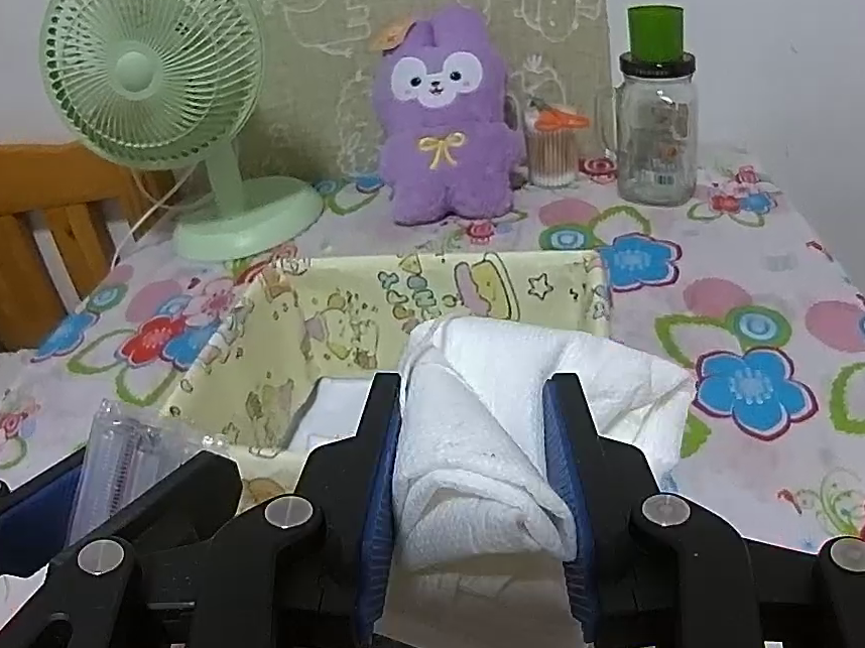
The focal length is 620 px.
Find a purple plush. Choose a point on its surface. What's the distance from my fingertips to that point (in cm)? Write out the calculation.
Where the fingertips would meet: pixel (479, 407), depth: about 12.9 cm
Purple plush: pixel (448, 157), depth: about 57.7 cm
Forward = object depth - fingertip depth = 57.7 - 12.9 = 44.8 cm
Right of the fingertips: about -2.6 cm
Down from the fingertips: about -11.0 cm
Total distance = sqrt(forward^2 + right^2 + down^2) = sqrt(44.8^2 + (-2.6)^2 + (-11.0)^2) = 46.2 cm
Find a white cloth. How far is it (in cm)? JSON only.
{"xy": [481, 525], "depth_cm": 8.1}
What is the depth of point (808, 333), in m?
0.386
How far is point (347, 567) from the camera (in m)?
0.070
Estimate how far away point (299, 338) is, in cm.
36.7
